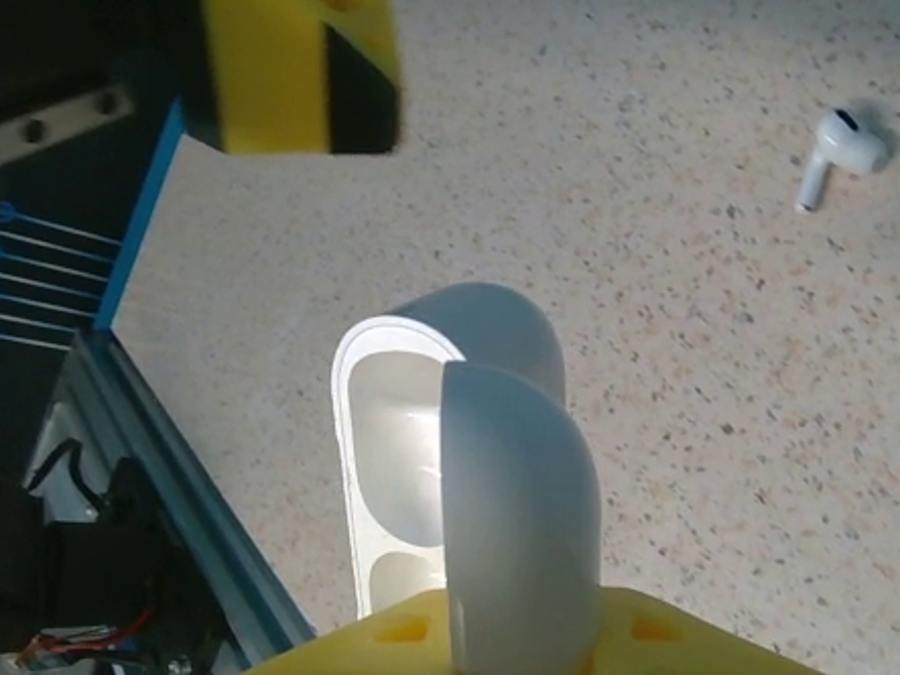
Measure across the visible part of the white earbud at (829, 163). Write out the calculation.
Actual size ≈ 2.6 cm
Edge pixels: (798, 195), (863, 130)
Apparent size = sqrt((863 - 798)^2 + (195 - 130)^2) = 92 px
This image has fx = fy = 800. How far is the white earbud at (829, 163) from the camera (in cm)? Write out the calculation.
Distance from the camera = focal length * actual size / apparent size = 800 * 2.6 / 92 = 22.6 cm
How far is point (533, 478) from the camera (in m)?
0.07
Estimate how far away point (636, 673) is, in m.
0.07
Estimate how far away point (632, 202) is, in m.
0.30
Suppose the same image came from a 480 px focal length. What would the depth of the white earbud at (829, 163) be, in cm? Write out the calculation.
Distance from the camera = focal length * actual size / apparent size = 480 * 2.6 / 92 = 13.6 cm
